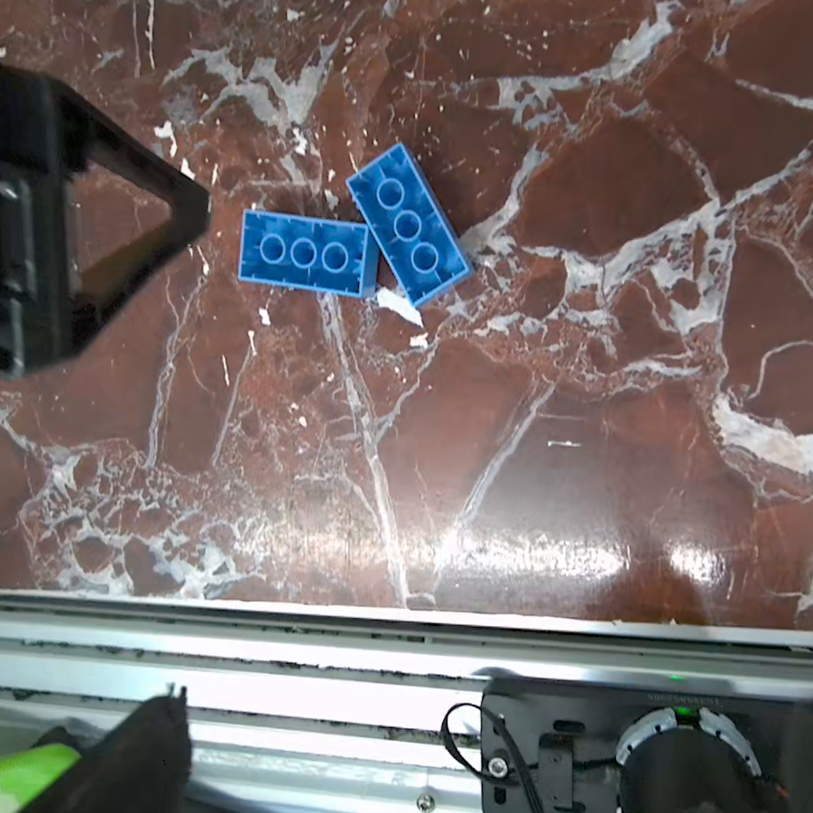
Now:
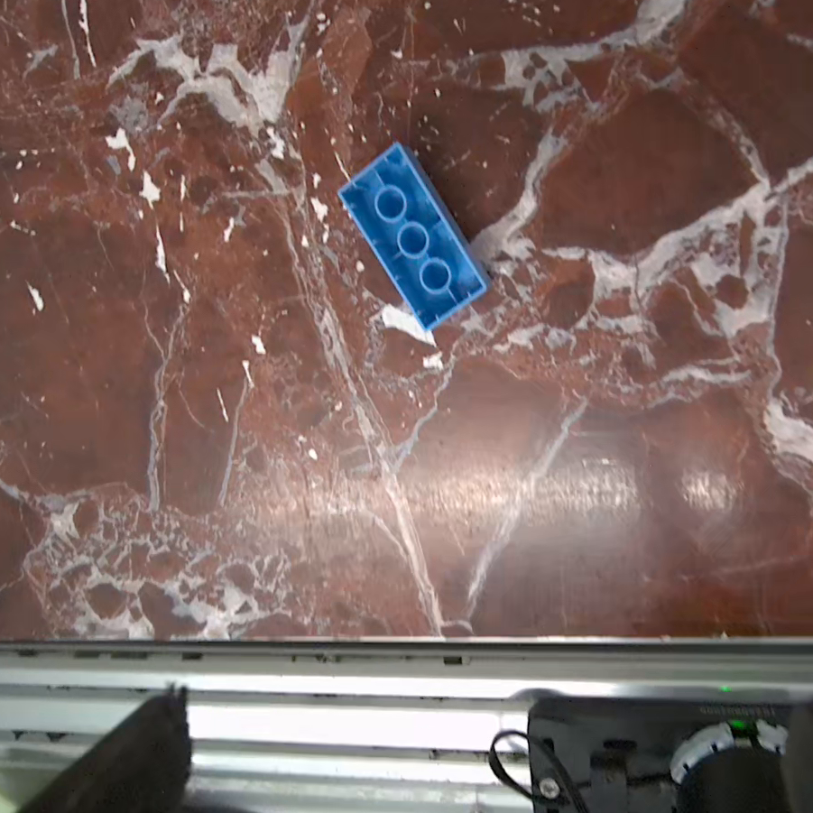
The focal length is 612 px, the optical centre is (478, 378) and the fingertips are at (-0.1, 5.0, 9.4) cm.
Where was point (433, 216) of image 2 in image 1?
[427, 208]
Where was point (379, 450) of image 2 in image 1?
[363, 421]
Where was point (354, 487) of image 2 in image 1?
[337, 455]
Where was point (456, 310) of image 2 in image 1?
[441, 292]
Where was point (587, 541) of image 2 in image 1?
[548, 520]
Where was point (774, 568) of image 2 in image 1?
[720, 556]
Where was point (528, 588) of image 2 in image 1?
[491, 563]
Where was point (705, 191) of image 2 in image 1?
[664, 205]
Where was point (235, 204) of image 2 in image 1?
[259, 191]
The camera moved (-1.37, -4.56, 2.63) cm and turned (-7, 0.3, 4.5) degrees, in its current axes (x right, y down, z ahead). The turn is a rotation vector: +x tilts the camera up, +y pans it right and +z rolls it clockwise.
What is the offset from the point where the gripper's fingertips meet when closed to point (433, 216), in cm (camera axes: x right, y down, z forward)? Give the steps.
Match in image 1: (427, 208)
Lens distortion: small
Corrected for the turn = (427, 208) rotated by (7, -0.3, -4.5) degrees = (405, 129)
Shift in y = 129 − 216 = -87 px
Pixels from centre = 129 − 378 = -249 px
Depth = (focal length × move down − pixels from centre × move ahead) / shift = (612 × (-4.56) − (-249) × 2.63) / (-87) = (-2790.72 − (-654.87)) / (-87) = -2135.85 / (-87) = 24.6 cm
Right of the camera ≈ -1.8 cm
Down from the camera ≈ -6.1 cm
From the fingertips = (right, down, depth) − fingertips = (-1.8, -6.1, 24.6) − (-0.1, 5.0, 9.4) = (-1.7, -11.1, 15.2) cm
Between the fingers? no
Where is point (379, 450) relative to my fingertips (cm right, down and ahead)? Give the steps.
Match in image 1: (363, 421)
Lens distortion: small
Corrected for the turn = (363, 421) rotated by (7, -0.3, -4.5) degrees = (361, 355)
Shift in y = 355 − 450 = -95 px
Pixels from centre = 355 − 378 = -23 px
Depth = (focal length × move down − pixels from centre × move ahead) / shift = (612 × (-4.56) − (-23) × 2.63) / (-95) = (-2790.72 − (-60.49)) / (-95) = -2730.23 / (-95) = 28.7 cm
Right of the camera ≈ -4.6 cm
Down from the camera ≈ 3.2 cm
From the fingertips = (right, down, depth) − fingertips = (-4.6, 3.2, 28.7) − (-0.1, 5.0, 9.4) = (-4.5, -1.8, 19.3) cm
Between the fingers? no
